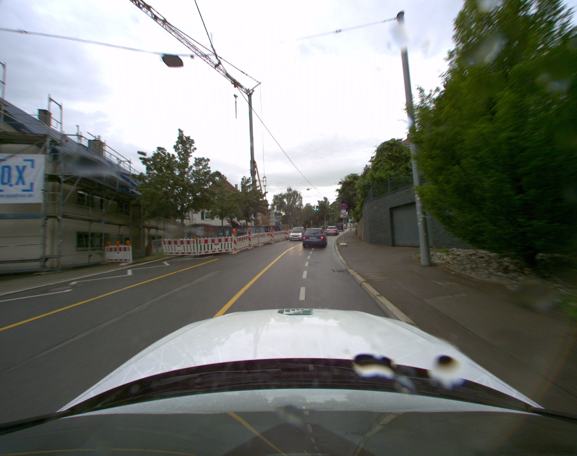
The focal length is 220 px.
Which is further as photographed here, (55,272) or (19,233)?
(19,233)

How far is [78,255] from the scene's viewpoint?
40.1 ft

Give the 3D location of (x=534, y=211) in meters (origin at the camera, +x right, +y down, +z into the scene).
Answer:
(4.92, -0.30, 4.40)

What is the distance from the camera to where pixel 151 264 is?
33.2 ft

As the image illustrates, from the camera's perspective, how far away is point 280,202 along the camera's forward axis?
55685 millimetres

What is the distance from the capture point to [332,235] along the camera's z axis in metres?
32.6

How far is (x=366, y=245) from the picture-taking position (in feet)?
46.3

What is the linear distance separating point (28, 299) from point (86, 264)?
11.8m

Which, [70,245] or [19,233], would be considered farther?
[70,245]

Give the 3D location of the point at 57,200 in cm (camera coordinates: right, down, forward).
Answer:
(-1328, -148, 1221)

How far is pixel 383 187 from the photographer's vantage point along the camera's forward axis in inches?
688

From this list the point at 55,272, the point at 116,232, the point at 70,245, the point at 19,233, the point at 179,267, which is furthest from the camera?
the point at 116,232

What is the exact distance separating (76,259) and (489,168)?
20.0 meters

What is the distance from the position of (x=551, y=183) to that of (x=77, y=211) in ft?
68.0

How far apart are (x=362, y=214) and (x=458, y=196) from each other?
13.4m

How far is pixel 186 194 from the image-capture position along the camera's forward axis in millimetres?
14017

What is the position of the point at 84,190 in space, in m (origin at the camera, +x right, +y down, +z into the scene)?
(-13.05, -2.25, 13.57)

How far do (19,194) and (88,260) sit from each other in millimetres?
5576

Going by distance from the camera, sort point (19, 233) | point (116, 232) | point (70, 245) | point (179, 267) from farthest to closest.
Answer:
point (116, 232)
point (70, 245)
point (19, 233)
point (179, 267)

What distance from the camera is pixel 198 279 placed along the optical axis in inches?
258

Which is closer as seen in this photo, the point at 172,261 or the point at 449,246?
the point at 449,246

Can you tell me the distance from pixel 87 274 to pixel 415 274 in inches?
470

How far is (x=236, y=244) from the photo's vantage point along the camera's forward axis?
1381cm
